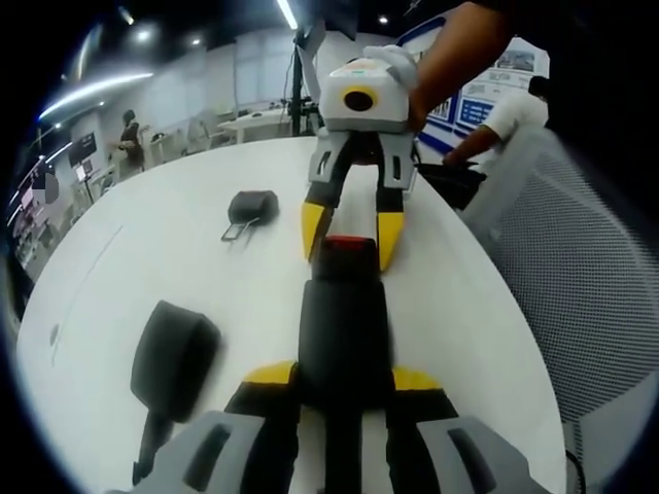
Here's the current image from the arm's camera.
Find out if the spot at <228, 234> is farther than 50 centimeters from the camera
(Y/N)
N.
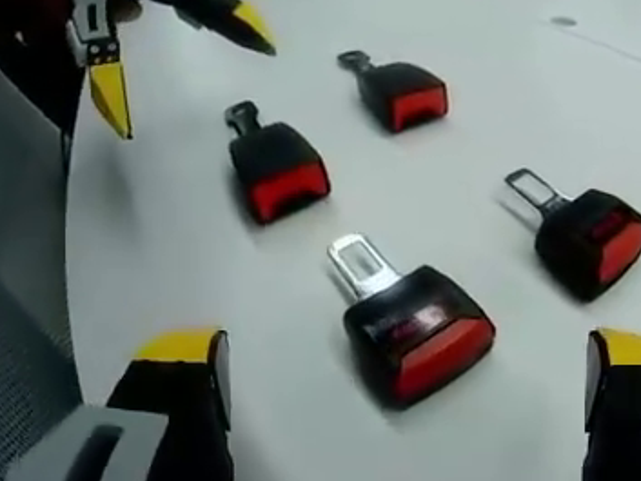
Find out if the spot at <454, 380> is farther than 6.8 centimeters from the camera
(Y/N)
Y.
